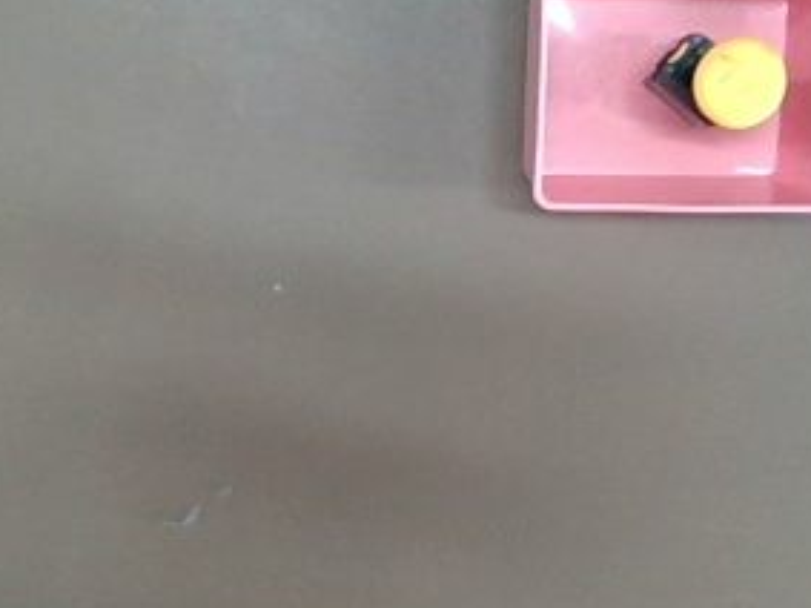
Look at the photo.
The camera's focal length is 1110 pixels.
**Question:** Tell me the width of the yellow button in the real world. [mm] Answer in a sentence.
**Answer:** The yellow button measures 41 mm across.

**Question:** Depth comparison between the pink-red box and the yellow button: which is farther? Answer in a sentence.
**Answer:** Checking the pink-red box against the yellow button, the farther from the camera turns out to be the pink-red box.

**Question:** need distance the pink-red box at x=608, y=150 to the yellow button at x=737, y=81
[mm] Answer in a sentence.
**Answer:** The pink-red box at x=608, y=150 and the yellow button at x=737, y=81 sit about 93 mm from each other.

